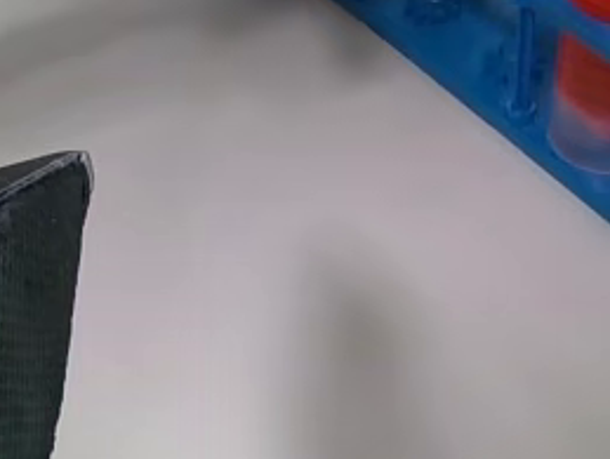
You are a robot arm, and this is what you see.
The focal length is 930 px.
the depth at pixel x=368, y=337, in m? 0.183 m from the camera.
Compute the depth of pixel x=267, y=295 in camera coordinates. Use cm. Its depth is about 19.3 cm.
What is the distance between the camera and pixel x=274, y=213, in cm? About 21.0 cm.
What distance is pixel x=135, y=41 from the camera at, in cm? Estimated at 26.1 cm.
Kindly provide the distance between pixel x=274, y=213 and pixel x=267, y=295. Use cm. Roughly 2.4 cm in a straight line.
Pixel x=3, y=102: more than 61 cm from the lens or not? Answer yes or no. No.
